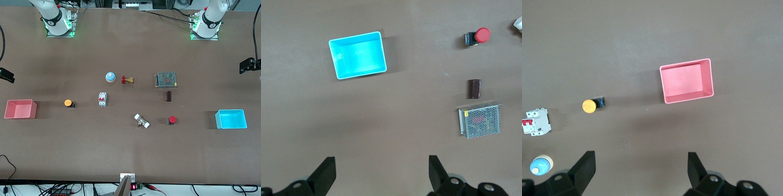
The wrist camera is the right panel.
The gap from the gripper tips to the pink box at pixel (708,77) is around three hundred sixty-eight millimetres.
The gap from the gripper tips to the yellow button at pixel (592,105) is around three hundred twenty-four millimetres.
